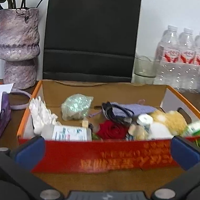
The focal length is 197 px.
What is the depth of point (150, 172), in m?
0.304
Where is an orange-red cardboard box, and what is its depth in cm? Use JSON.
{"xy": [122, 158], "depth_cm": 28.5}
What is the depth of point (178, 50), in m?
0.619
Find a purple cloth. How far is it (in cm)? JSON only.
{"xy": [135, 108], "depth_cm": 38.7}
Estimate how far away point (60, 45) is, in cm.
51.5
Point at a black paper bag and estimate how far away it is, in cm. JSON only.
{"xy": [91, 30], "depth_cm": 51.5}
